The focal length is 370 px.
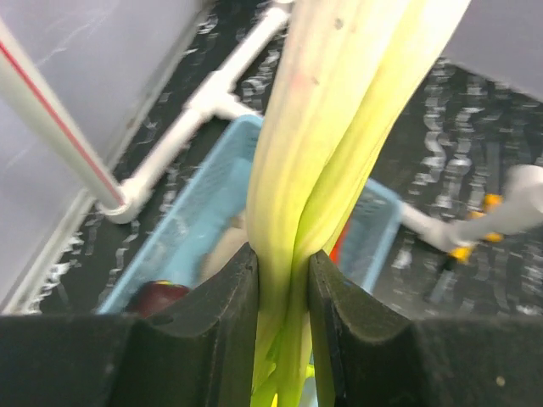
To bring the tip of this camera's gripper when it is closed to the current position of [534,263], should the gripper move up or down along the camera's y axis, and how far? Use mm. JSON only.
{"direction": "down", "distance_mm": 64}

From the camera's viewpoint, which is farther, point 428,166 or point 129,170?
point 428,166

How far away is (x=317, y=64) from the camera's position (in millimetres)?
100

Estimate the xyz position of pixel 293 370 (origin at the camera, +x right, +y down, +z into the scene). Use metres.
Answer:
(0.008, 0.064, 0.140)

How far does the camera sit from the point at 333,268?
110 mm

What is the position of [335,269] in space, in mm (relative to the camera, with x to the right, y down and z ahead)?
(19, 20, 110)

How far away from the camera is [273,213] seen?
119 millimetres

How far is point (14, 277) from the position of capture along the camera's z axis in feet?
1.36

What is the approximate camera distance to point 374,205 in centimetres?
41.6

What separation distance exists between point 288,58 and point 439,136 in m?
0.50

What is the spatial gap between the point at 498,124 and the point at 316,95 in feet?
1.91

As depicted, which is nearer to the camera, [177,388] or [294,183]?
[177,388]

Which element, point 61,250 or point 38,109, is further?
point 61,250

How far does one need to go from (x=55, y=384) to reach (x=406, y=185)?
1.698ft

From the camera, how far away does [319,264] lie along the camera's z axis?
11.3 centimetres

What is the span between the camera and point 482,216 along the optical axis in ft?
1.26

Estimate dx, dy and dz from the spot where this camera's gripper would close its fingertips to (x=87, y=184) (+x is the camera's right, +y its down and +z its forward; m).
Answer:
(-0.166, -0.036, 0.179)

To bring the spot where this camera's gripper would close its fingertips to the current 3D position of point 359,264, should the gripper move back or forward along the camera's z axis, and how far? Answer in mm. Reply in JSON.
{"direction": "forward", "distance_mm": 261}

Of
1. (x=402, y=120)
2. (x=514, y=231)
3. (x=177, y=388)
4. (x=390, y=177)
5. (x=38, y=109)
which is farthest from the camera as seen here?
(x=402, y=120)

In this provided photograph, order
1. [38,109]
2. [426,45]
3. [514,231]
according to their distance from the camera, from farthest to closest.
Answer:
[514,231]
[38,109]
[426,45]

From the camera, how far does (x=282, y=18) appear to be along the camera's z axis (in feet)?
1.78

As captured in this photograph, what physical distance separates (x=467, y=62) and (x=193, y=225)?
20.13 inches

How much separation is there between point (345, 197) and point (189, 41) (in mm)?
513

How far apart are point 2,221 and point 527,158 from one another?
688 mm

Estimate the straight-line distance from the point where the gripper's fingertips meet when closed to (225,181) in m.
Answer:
0.32

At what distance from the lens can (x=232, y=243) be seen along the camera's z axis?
422mm

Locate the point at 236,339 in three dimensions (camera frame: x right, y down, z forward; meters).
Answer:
(-0.008, 0.031, 0.083)
